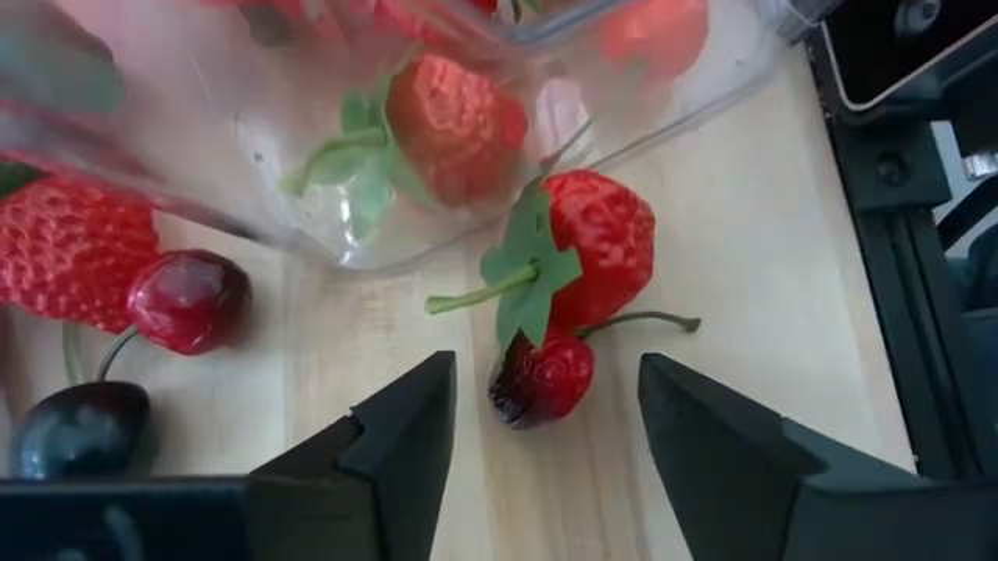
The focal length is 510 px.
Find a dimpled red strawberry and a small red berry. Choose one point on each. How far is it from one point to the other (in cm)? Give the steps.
Dimpled red strawberry: pixel (78, 232), depth ≈ 9.6 cm
Small red berry: pixel (192, 293), depth ≈ 10.2 cm
Gap across the image ≈ 2.2 cm
Depth gap = 10.2 − 9.6 = 0.6 cm
Distance = √(gap across the image² + depth gap²) = √(2.2² + 0.6²) = 2.3 cm
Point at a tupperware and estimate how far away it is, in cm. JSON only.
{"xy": [244, 130], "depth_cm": 12.9}
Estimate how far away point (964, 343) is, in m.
0.117
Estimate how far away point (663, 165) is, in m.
0.128
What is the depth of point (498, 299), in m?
0.120
